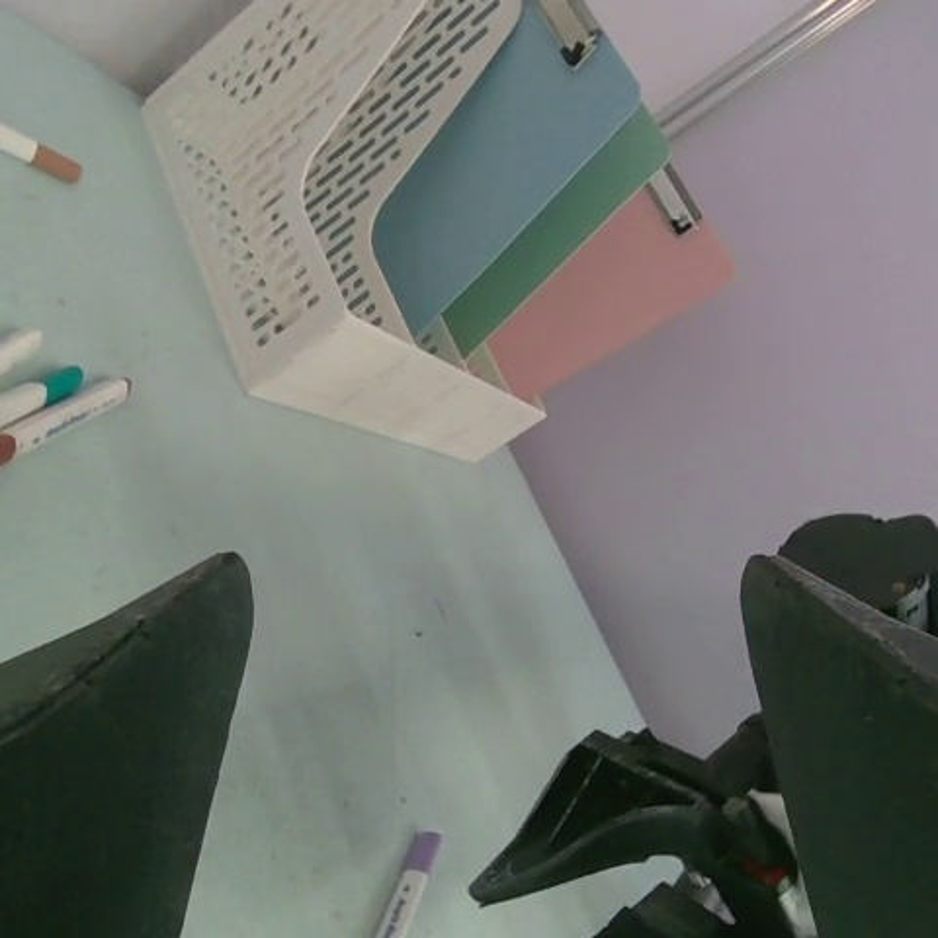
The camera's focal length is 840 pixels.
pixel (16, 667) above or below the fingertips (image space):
below
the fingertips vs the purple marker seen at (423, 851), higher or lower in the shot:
higher
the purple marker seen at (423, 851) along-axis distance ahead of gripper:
46 millimetres
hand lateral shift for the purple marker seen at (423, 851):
left 41 millimetres
